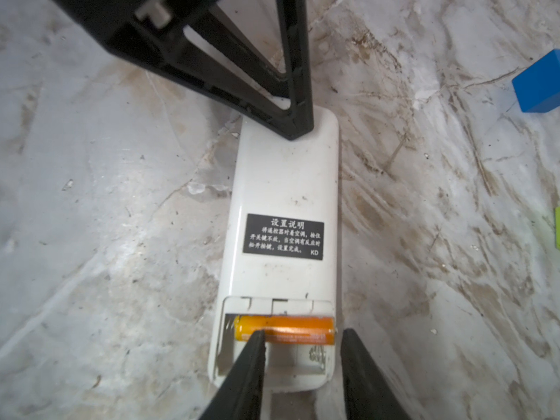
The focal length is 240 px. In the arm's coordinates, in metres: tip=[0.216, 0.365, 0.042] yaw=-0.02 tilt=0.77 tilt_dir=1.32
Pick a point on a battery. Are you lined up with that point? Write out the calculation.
Battery: at (289, 330)
Going straight down, the gripper lands at: (299, 340)
Offset right in the picture ≈ -0.004 m
Offset up in the picture ≈ 0.004 m
Picture right, in the arm's axes = (cos(yaw), sin(yaw)) = (cos(-0.02), sin(-0.02)) = (1.000, -0.020)
Picture up, in the arm's axes = (-sin(yaw), cos(yaw)) = (0.020, 1.000)
Move = offset right × picture right + offset up × picture up = -0.004 × (1.000, -0.020) + 0.004 × (0.020, 1.000) = (-0.004, 0.004) m
Target = tip + move = (0.216, 0.365) + (-0.004, 0.004) = (0.212, 0.369) m
Distance to move = √((-0.004)² + 0.004²) = 0.006 m
Lined up (within 0.02 m)? 0.006 < 0.02, so yes
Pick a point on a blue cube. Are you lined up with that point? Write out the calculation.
Blue cube: at (558, 77)
Going straight down, the gripper lands at: (299, 340)
Offset right in the picture ≈ 0.188 m
Offset up in the picture ≈ 0.153 m
Picture right, in the arm's axes = (cos(yaw), sin(yaw)) = (cos(-0.02), sin(-0.02)) = (1.000, -0.020)
Picture up, in the arm's axes = (-sin(yaw), cos(yaw)) = (0.020, 1.000)
Move = offset right × picture right + offset up × picture up = 0.188 × (1.000, -0.020) + 0.153 × (0.020, 1.000) = (0.191, 0.149) m
Target = tip + move = (0.216, 0.365) + (0.191, 0.149) = (0.407, 0.514) m
Distance to move = √(0.191² + 0.149²) = 0.242 m
Lined up (within 0.02 m)? 0.242 ≥ 0.02, so no
